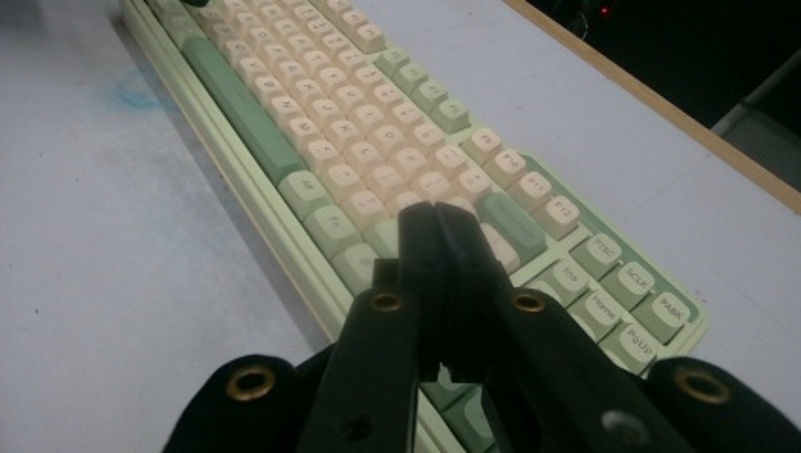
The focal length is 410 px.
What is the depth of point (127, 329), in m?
0.156
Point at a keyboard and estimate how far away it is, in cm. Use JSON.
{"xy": [340, 136], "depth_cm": 21.1}
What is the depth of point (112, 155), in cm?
20.4
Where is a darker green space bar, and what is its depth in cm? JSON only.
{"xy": [271, 148], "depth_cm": 19.6}
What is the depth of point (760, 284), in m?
0.273
